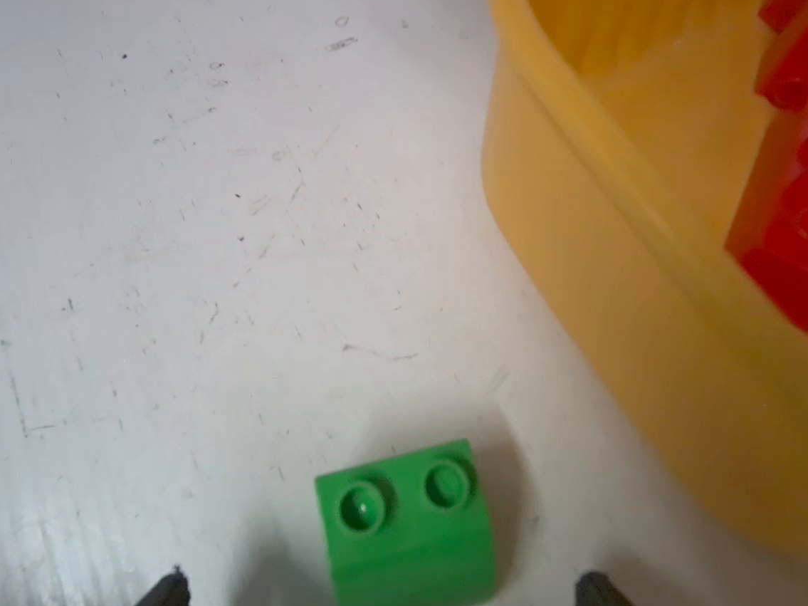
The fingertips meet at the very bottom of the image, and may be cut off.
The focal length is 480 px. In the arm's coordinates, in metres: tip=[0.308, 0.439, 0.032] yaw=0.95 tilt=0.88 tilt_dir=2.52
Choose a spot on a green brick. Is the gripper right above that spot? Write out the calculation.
Green brick: pixel (408, 537)
Spot straight below the gripper: (378, 596)
Error right in the picture ≈ 0.005 m
Error up in the picture ≈ 0.010 m
Picture right, in the arm's axes = (cos(yaw), sin(yaw)) = (cos(0.95), sin(0.95)) = (0.582, 0.813)
Picture up, in the arm's axes = (-sin(yaw), cos(yaw)) = (-0.813, 0.582)
Move = error right × picture right + error up × picture up = 0.005 × (0.582, 0.813) + 0.010 × (-0.813, 0.582) = (-0.005, 0.010) m
Target = tip + move = (0.308, 0.439) + (-0.005, 0.010) = (0.303, 0.449) m
Distance to move = √((-0.005)² + 0.010²) = 0.011 m
Lined up (within 0.02 m)? 0.011 < 0.02, so yes
